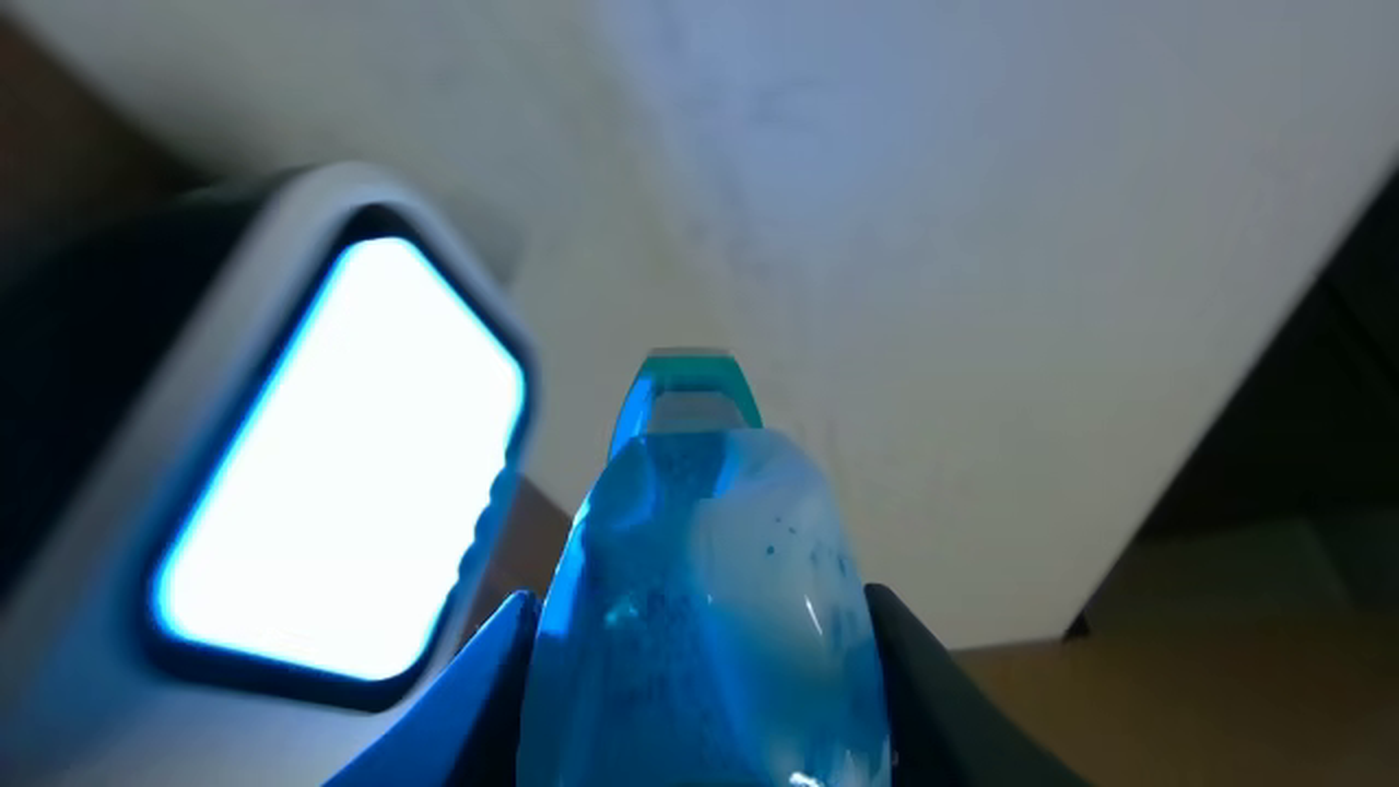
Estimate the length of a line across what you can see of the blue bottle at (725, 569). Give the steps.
Actual size ≈ 3.2 cm
Endpoints: (558, 569), (855, 569)
Size in pixels = 855 - 558 = 297 px
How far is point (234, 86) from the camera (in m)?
0.164
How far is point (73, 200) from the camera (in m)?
0.161
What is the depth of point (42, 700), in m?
0.081
